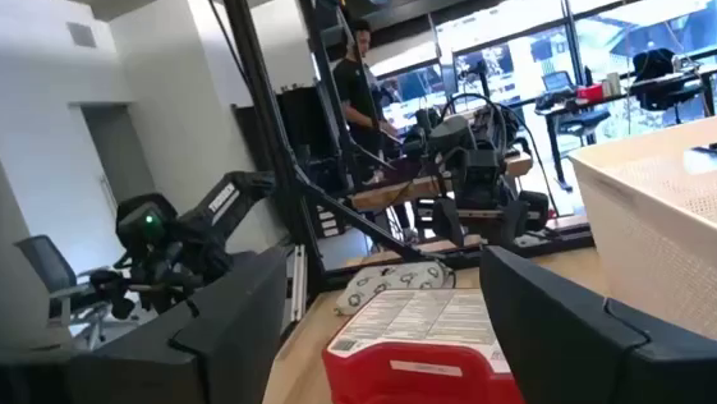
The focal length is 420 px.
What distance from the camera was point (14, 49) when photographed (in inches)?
129.32

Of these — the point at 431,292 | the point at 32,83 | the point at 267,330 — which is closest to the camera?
the point at 267,330

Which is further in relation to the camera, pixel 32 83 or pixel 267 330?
pixel 32 83

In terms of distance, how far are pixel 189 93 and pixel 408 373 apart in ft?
14.300

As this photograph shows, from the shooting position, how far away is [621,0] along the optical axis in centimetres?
394.7

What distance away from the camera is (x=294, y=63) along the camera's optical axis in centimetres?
410.8

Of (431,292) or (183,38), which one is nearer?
(431,292)

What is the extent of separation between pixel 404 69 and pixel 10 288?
3983 mm

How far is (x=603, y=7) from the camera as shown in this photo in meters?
3.993

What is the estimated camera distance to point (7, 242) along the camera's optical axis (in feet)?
10.068

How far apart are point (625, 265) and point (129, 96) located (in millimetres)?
4811

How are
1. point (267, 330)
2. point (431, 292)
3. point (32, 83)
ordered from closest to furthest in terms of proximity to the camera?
point (267, 330) → point (431, 292) → point (32, 83)

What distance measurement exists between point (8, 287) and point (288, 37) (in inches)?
124.25

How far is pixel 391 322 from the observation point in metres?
0.473

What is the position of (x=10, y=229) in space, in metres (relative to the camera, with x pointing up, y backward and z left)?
(-0.206, -3.064, 2.603)

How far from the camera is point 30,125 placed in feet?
10.714

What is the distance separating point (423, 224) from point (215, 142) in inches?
156.80

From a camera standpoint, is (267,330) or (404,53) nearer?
(267,330)

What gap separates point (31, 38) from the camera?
3.420m

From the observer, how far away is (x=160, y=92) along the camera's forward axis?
13.851ft

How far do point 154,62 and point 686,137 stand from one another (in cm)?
468.2

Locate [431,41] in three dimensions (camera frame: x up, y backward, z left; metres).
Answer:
(1.694, -4.391, -0.769)

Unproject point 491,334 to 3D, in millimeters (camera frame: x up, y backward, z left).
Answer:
(-130, -407, -130)
